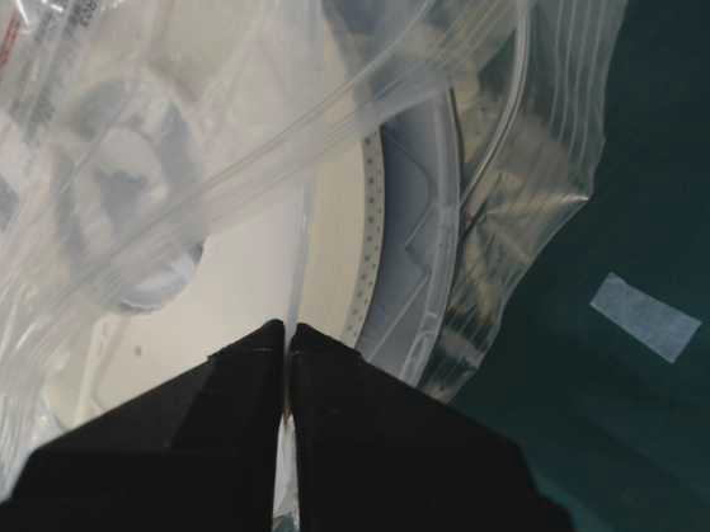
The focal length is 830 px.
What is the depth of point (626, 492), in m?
0.153
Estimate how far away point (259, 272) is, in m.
0.185
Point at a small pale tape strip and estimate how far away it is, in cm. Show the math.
Location: (643, 318)
Edges: (601, 286), (687, 344)
Size in the image = √((687 - 601)² + (344 - 286)²) = 104 px
Real size ≈ 1.8 cm
Distance = focal length · real size / size in the image = 830 · 1.8 / 104 = 14.4 cm
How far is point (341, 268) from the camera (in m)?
0.171
